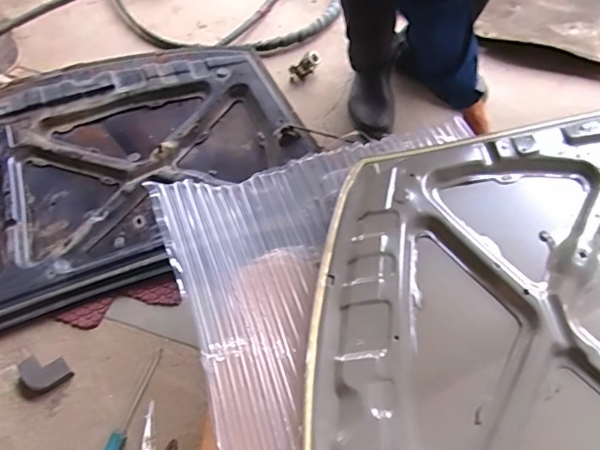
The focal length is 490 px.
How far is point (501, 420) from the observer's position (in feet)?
2.337

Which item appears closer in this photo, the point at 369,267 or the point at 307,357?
the point at 307,357

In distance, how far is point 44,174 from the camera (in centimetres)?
117.7

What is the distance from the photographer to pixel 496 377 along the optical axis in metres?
0.739

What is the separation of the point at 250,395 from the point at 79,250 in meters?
0.556

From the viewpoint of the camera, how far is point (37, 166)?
3.893ft

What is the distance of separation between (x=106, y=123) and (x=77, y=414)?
2.295 feet

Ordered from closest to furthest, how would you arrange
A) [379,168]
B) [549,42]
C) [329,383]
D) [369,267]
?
[329,383] < [369,267] < [379,168] < [549,42]

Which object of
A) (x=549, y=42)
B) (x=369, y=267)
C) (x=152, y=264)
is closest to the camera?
(x=369, y=267)

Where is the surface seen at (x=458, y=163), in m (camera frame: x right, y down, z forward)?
(0.284, -0.111, 0.883)

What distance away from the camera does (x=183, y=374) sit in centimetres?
88.0

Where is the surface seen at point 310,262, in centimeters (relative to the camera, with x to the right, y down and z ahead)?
(1.8, 6.3, 83.6)

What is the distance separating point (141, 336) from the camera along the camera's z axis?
0.921 meters

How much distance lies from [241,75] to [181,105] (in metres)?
0.167

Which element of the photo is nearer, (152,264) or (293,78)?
(152,264)

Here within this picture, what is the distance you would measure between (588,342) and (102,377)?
2.636 ft

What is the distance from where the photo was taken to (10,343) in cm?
92.6

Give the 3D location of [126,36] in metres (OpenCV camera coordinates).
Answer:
(-0.532, -0.581, 1.509)

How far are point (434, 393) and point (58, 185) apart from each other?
936mm

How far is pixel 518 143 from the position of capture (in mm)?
892

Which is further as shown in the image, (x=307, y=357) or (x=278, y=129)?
(x=278, y=129)

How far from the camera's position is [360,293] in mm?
765

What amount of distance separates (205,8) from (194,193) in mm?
1011
